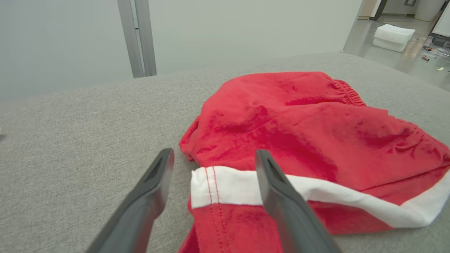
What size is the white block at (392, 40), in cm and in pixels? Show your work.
Real size ≈ 24.5 cm
Opposite edges: (390, 50), (395, 26)
Apparent size = sqrt((395 - 390)^2 + (50 - 26)^2) = 25 px
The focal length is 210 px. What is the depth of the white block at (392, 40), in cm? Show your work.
Depth = focal length * real size / apparent size = 210 * 24.5 / 25 = 205.8 cm
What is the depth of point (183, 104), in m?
0.29
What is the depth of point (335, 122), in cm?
17.8
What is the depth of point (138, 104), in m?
0.28
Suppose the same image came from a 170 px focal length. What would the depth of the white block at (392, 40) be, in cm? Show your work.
Depth = focal length * real size / apparent size = 170 * 24.5 / 25 = 166.6 cm
